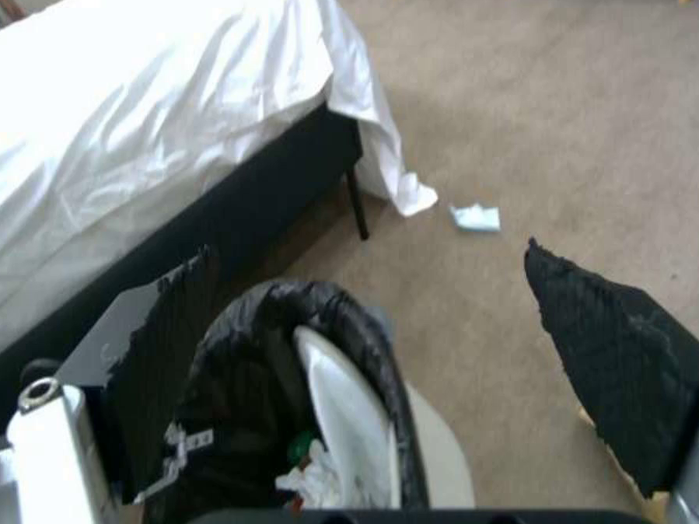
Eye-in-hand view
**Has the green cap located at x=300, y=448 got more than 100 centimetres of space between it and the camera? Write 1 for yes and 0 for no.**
0

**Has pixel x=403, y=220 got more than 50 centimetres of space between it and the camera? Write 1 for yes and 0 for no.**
1

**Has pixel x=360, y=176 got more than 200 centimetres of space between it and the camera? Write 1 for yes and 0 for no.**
0

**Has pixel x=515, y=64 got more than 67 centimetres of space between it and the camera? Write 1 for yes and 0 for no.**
1

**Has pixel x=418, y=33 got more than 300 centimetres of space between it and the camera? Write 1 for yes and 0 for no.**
0

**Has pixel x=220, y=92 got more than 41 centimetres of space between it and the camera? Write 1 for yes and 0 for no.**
1

